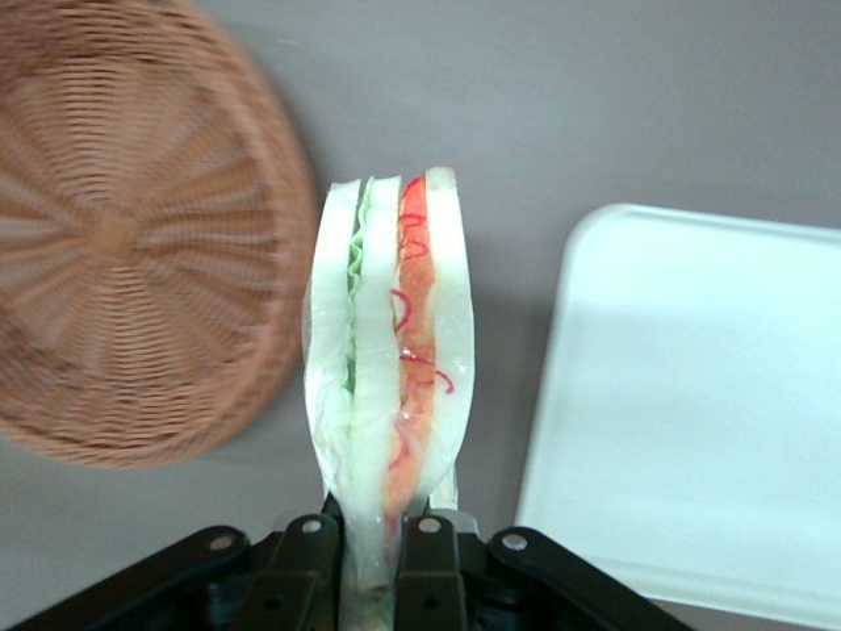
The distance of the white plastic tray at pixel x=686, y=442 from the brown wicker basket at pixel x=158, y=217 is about 0.378 meters.
